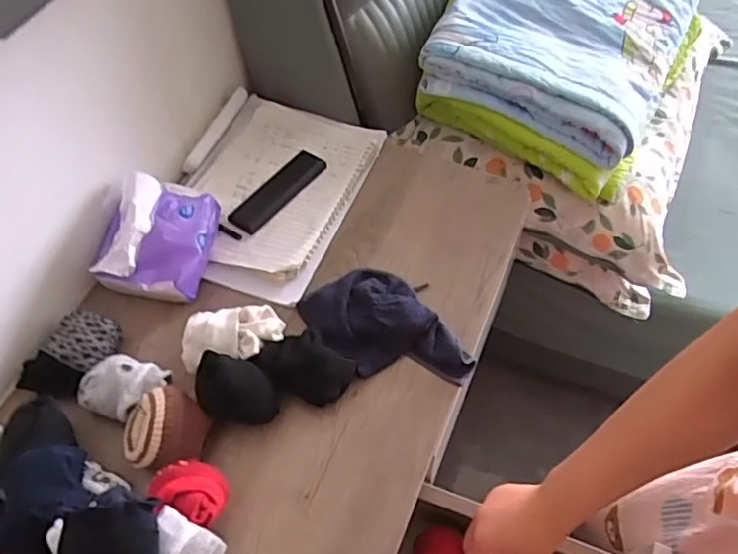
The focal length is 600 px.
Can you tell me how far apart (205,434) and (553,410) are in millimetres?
856

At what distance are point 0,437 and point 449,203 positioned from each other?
531 mm

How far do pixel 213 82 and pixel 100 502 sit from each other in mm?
544

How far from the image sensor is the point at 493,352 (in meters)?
1.218

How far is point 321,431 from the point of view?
2.022 feet

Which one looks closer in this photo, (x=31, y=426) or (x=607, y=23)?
(x=31, y=426)

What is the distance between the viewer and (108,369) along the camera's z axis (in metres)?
0.609

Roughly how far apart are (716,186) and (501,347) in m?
0.503

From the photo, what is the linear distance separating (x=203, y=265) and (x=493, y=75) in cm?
42.3

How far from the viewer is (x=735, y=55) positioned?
1133 mm

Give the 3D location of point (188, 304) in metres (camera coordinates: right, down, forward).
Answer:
(-0.198, 0.031, 0.695)

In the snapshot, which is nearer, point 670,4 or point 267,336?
point 267,336

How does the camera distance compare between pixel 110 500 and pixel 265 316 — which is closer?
pixel 110 500

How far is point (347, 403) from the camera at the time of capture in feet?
2.061

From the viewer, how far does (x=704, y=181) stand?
1014 millimetres

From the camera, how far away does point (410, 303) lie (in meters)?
0.648

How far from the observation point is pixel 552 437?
125.1 cm

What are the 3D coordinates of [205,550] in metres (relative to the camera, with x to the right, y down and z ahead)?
(-0.131, 0.222, 0.501)

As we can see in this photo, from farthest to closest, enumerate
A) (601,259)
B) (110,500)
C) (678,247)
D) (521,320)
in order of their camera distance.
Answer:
(521,320), (678,247), (601,259), (110,500)

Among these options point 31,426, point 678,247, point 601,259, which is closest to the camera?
point 31,426

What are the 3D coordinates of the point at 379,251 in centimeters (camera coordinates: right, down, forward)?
(1.4, -3.0, 72.0)

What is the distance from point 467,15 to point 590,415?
2.758 feet

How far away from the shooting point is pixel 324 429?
0.617 meters
